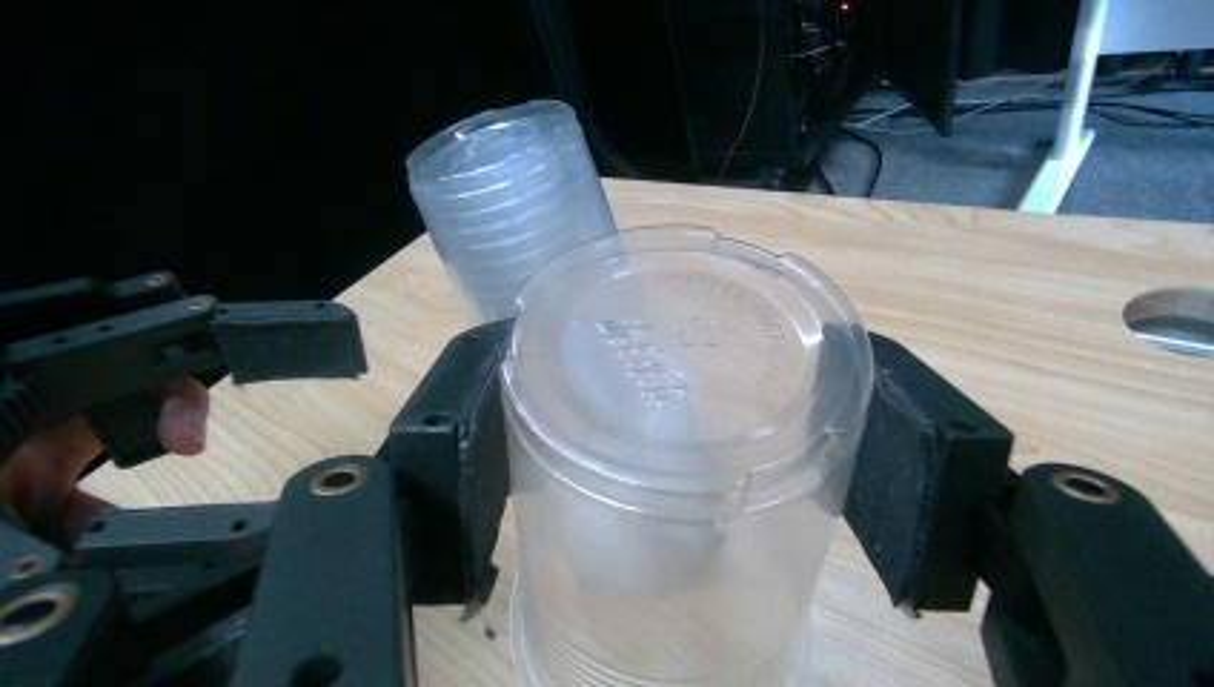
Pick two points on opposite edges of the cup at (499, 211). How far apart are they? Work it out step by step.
Actual size ≈ 4.7 cm
Opposite edges: (437, 242), (591, 166)
Apparent size = √((591 − 437)² + (242 − 166)²) = 172 px
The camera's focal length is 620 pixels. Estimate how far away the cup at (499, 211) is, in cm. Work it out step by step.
Depth = focal length × actual size ÷ apparent size = 620 × 4.7 ÷ 172 = 16.9 cm
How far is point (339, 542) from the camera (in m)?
0.056
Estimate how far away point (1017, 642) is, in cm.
6.3
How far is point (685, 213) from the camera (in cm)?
49.2
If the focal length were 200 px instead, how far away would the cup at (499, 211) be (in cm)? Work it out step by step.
Depth = focal length × actual size ÷ apparent size = 200 × 4.7 ÷ 172 = 5.5 cm
